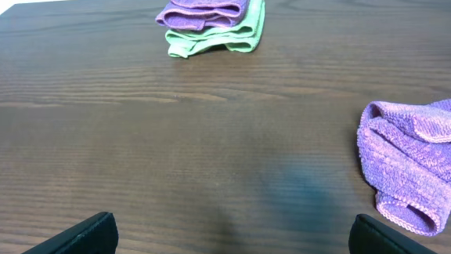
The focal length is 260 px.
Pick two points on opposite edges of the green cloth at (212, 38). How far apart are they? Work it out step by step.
Actual size ≈ 16.1 cm
Opposite edges: (172, 56), (264, 17)
Size in pixels = √((264 − 172)² + (56 − 17)²) = 100 px
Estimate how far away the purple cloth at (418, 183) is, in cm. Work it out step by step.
Actual size ≈ 10.6 cm
Opposite edges: (418, 105), (418, 233)
Size in pixels = 233 − 105 = 128 px
Depth = focal length × actual size / size in pixels = 260 × 10.6 / 128 = 21.5 cm
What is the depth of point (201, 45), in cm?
36.8
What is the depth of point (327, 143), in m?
0.258
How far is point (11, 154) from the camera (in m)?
0.287
